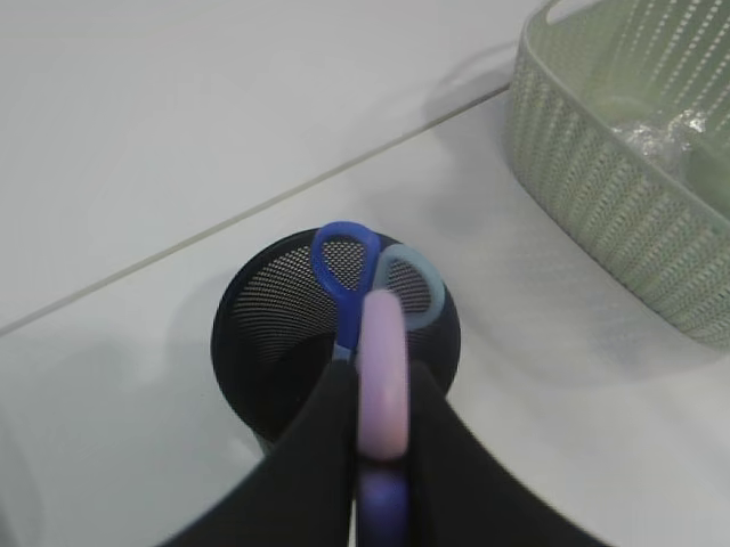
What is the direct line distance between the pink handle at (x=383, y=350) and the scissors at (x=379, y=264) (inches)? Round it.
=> 4 inches
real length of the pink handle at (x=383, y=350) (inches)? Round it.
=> 1 inch
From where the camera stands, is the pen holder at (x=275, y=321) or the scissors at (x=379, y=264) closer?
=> the scissors
